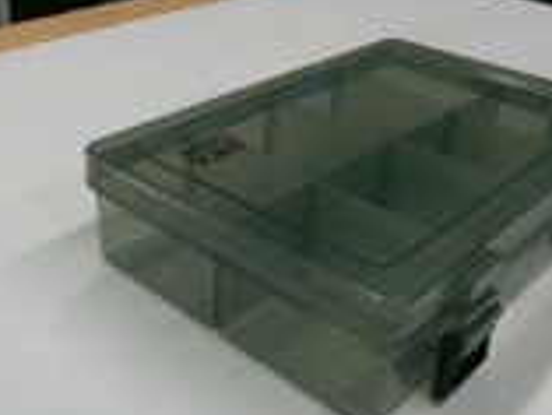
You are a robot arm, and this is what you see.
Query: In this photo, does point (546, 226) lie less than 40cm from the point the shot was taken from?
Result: yes
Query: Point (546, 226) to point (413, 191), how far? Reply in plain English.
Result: About 5.2cm.
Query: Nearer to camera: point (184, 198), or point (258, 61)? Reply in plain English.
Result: That's point (184, 198).
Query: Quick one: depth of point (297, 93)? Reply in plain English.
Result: Depth: 34.6cm.
